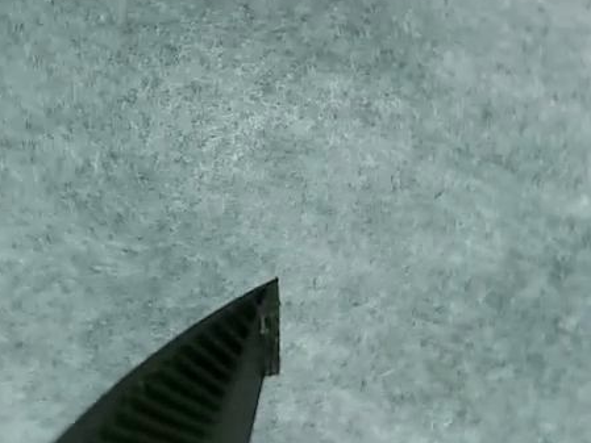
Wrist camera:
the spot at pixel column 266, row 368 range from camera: 4.9 inches
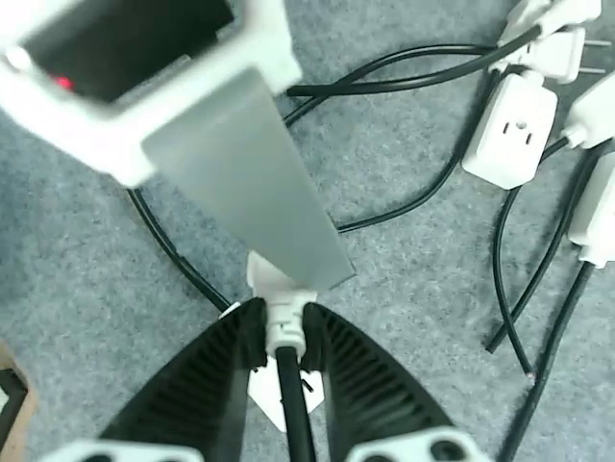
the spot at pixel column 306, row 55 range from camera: 8.6 inches
